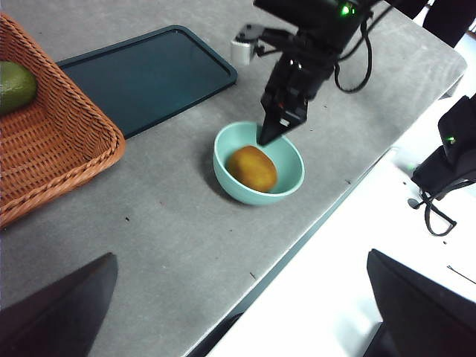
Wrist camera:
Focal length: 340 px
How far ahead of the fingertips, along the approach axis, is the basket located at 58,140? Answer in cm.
Approximately 29.4 centimetres.

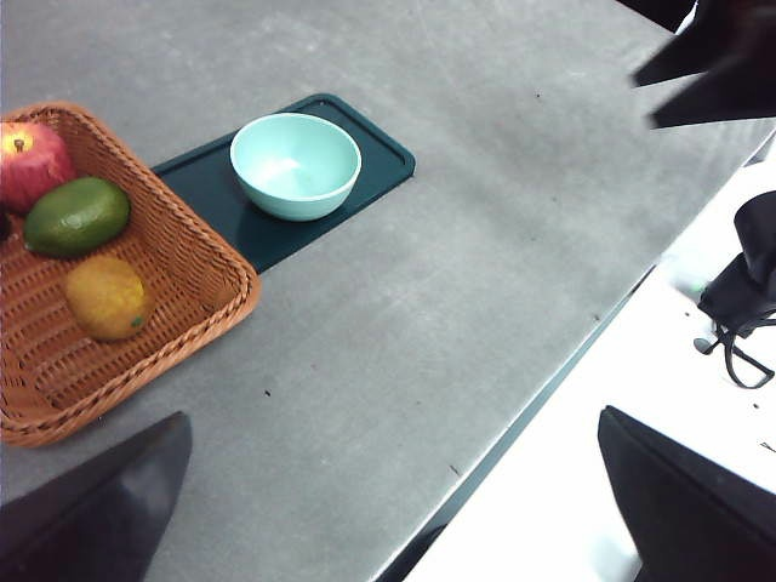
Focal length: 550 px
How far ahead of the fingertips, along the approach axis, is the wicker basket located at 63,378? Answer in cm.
Approximately 25.5 centimetres.

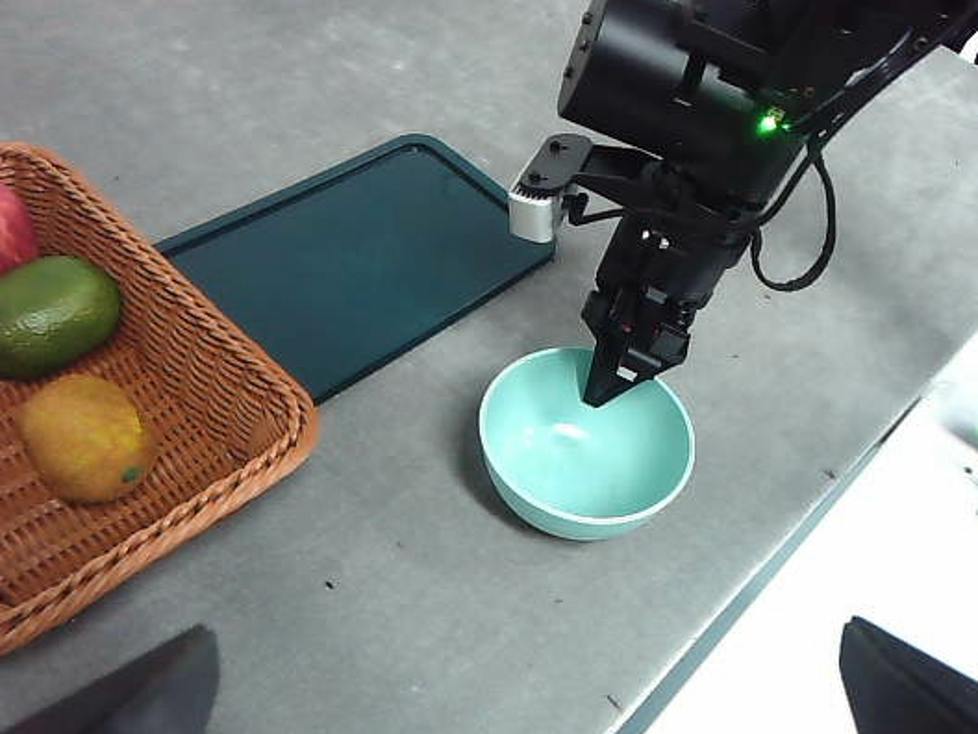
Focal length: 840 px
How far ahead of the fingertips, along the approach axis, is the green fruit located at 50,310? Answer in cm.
Approximately 33.1 centimetres.

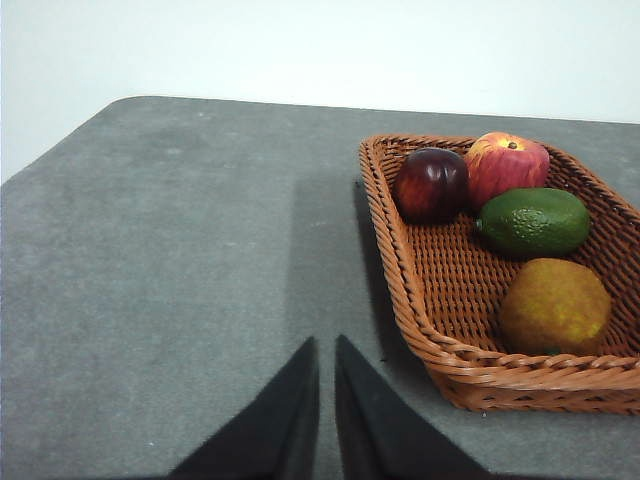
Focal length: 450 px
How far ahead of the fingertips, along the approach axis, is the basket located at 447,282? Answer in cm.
Approximately 19.1 centimetres.

